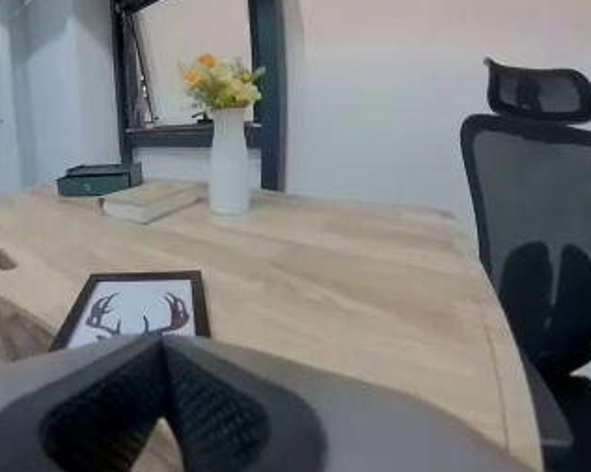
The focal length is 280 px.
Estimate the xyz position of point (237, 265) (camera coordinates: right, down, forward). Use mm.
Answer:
(-82, 45, 412)

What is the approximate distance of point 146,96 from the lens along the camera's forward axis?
4.261 ft

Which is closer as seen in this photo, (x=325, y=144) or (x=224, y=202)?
(x=224, y=202)

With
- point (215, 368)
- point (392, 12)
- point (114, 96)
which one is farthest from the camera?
point (114, 96)

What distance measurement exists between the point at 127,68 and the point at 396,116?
1.334 meters

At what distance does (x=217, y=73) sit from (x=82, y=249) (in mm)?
408

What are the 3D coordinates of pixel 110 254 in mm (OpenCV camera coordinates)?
(-288, 38, 386)

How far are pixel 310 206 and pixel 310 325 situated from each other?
1.442ft

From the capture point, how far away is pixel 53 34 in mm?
892

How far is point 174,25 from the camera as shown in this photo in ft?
3.482

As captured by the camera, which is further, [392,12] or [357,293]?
[392,12]

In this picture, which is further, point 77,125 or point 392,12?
point 77,125

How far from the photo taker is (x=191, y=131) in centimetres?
119.1

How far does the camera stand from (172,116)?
130.7 cm

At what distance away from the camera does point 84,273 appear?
326 millimetres

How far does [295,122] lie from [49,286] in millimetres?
1033

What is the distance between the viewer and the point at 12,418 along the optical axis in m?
0.037

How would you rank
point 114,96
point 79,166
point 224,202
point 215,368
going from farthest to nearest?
point 114,96
point 79,166
point 224,202
point 215,368

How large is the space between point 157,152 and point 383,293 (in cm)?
135.2

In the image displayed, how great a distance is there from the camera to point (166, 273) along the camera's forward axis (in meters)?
0.346

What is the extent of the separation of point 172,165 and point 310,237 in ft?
3.558

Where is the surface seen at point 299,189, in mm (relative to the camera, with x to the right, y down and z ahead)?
(20, -190, 1199)

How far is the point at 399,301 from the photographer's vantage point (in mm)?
372
